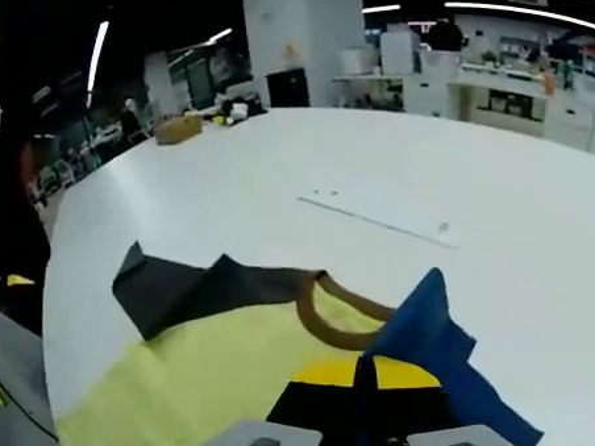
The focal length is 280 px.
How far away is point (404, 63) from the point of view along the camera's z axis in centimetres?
189.0

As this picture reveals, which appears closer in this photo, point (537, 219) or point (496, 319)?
point (496, 319)

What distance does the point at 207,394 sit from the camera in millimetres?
216

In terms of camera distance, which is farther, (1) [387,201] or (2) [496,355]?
(1) [387,201]

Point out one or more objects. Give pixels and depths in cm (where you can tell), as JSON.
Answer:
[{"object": "cardboard box", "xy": [177, 128], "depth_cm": 117.5}, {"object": "grey sleeve", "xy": [192, 283]}, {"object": "blue fabric", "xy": [431, 341]}, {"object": "white pillar", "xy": [303, 20], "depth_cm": 225.5}]

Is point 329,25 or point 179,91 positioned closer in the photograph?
point 329,25

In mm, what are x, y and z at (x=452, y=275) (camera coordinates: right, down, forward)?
(173, 61, 278)

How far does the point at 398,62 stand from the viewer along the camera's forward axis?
1.917 metres

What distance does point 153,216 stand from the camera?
1.918 feet

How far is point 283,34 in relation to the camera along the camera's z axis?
248.4cm

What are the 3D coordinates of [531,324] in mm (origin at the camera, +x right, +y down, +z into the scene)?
(226, 105, 192)

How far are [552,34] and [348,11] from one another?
12.279ft

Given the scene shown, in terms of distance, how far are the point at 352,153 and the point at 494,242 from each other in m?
0.400

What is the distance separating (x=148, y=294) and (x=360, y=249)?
31.7 cm

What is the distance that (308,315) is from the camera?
280mm

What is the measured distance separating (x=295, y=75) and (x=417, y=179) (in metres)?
2.443

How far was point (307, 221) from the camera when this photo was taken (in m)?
0.431

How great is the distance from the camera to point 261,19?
8.351 ft
